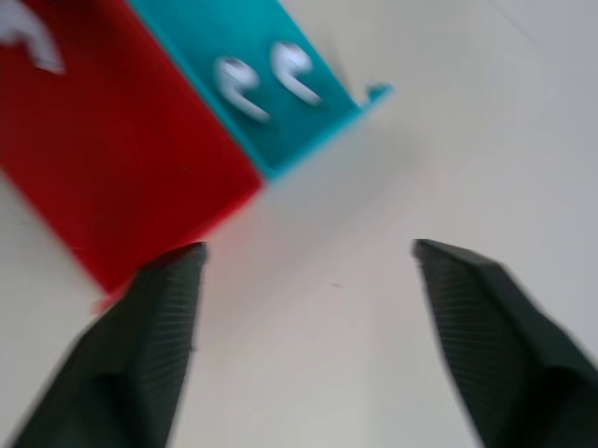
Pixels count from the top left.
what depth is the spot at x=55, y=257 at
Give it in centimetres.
15.2 cm
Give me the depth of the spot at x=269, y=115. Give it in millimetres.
187 mm
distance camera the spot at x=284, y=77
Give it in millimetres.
190 mm
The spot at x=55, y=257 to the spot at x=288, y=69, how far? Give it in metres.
0.139 m
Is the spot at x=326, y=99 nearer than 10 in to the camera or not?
Yes
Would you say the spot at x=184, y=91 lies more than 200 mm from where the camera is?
No
